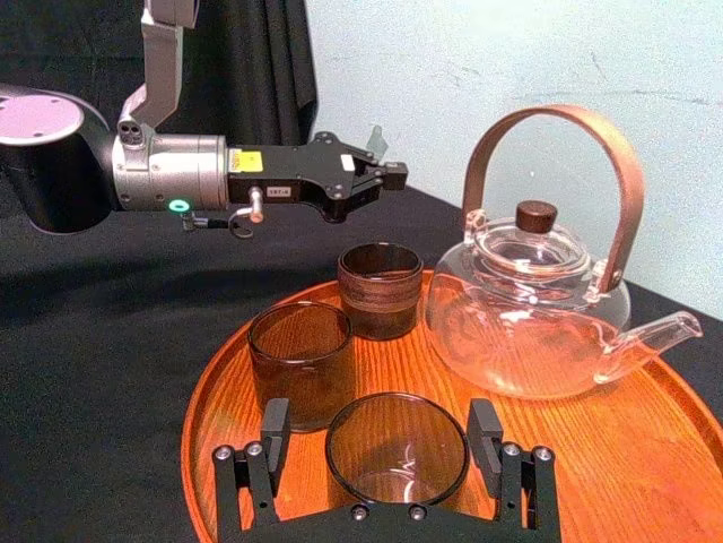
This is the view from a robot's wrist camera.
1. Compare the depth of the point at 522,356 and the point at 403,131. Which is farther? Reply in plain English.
Comparing the point at 403,131 and the point at 522,356, the more distant object is the point at 403,131.
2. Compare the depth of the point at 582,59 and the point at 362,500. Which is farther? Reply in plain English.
Comparing the point at 362,500 and the point at 582,59, the more distant object is the point at 582,59.
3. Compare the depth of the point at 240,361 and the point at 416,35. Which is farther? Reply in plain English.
Comparing the point at 416,35 and the point at 240,361, the more distant object is the point at 416,35.
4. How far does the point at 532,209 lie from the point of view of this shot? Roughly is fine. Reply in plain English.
The camera's distance to the point at 532,209 comes out to 300mm.
